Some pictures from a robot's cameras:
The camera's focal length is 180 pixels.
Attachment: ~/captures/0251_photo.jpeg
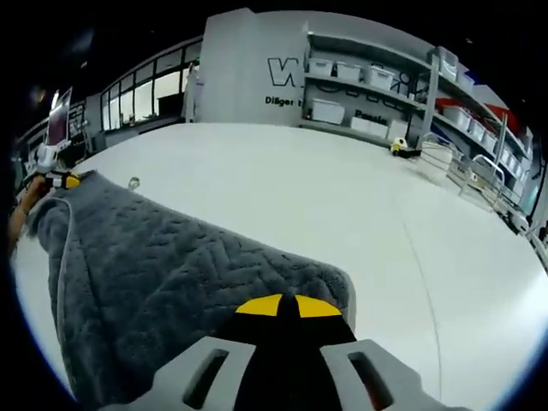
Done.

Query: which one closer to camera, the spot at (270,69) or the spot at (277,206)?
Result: The spot at (277,206)
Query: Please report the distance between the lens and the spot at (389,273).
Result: About 148 millimeters
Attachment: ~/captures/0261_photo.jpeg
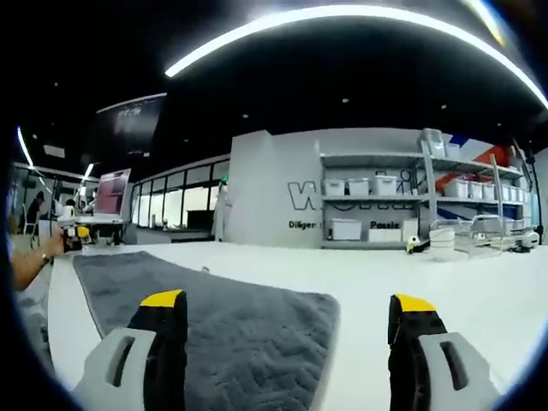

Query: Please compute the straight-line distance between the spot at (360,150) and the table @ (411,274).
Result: About 2723 millimeters
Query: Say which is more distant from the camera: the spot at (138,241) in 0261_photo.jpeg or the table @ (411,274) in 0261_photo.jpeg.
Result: The spot at (138,241) in 0261_photo.jpeg
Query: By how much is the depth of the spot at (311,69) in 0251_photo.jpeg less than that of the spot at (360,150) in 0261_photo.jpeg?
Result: 1114 millimeters
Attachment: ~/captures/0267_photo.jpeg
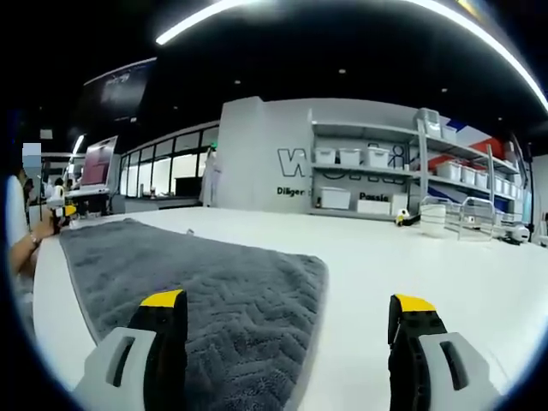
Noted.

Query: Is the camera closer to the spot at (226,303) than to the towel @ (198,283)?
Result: Yes
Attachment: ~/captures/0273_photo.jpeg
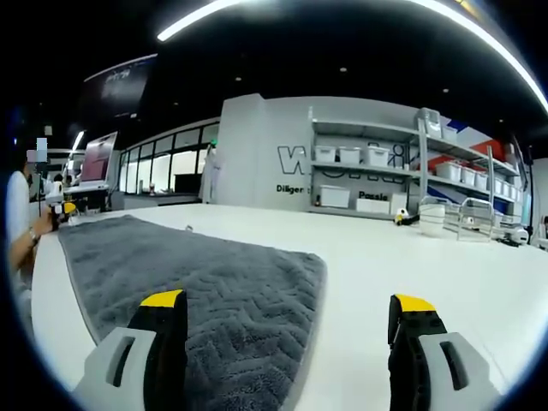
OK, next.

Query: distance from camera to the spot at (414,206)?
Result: About 2215 millimeters
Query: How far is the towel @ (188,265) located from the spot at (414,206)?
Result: About 2880 millimeters
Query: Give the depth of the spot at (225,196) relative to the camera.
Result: About 3017 millimeters
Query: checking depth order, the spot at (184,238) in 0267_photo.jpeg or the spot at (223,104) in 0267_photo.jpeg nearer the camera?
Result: The spot at (184,238) in 0267_photo.jpeg
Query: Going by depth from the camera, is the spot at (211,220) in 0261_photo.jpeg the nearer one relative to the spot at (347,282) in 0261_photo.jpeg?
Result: No
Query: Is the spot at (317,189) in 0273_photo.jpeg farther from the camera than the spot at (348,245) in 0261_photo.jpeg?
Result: Yes
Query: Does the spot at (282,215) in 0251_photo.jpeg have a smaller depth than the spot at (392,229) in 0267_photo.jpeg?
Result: Yes
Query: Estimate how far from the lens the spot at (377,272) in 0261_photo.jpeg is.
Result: About 491 millimeters
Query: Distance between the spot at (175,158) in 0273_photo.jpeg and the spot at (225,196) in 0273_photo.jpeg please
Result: About 2583 millimeters
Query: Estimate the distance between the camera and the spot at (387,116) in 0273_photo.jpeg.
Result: About 2341 millimeters
